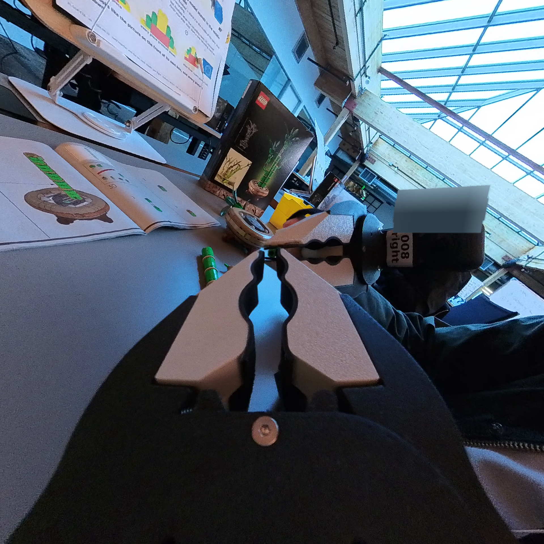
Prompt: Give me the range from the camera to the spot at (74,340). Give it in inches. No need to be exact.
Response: 6 inches.

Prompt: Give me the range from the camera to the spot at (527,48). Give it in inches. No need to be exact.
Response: 160 inches.

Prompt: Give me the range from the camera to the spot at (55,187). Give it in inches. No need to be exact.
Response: 10 inches.

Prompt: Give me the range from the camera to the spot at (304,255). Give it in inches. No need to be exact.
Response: 9 inches.

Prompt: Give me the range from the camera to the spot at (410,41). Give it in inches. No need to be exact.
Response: 190 inches.

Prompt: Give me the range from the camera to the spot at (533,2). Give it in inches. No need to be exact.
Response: 136 inches.

